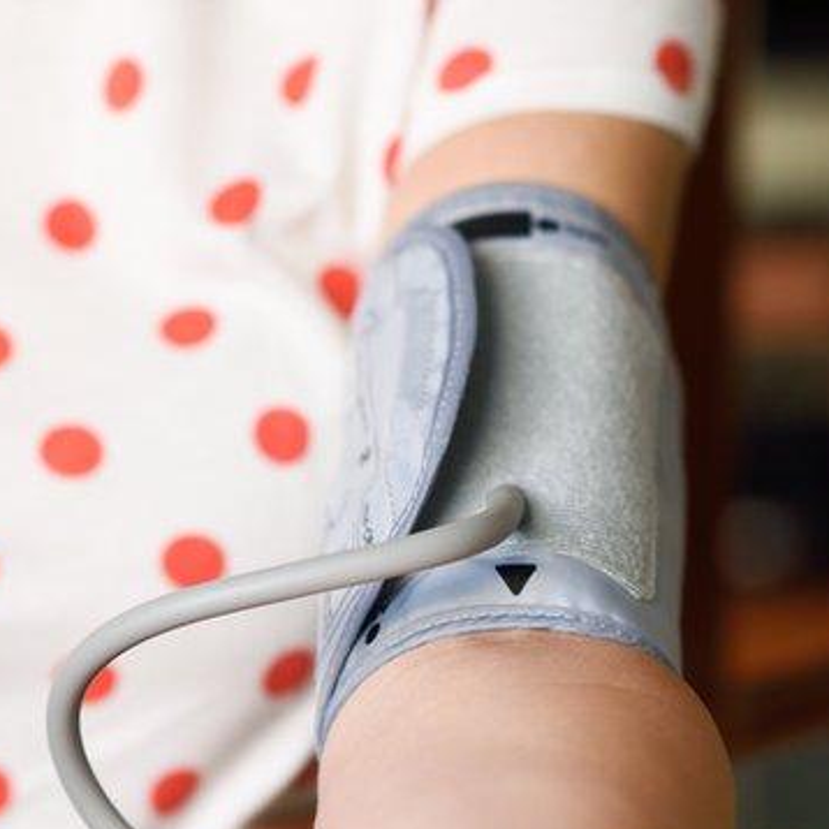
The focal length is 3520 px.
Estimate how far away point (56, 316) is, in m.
1.262
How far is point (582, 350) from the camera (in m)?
1.038
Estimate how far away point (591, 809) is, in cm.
83.2
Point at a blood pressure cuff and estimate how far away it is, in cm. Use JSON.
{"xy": [508, 408], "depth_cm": 101.6}
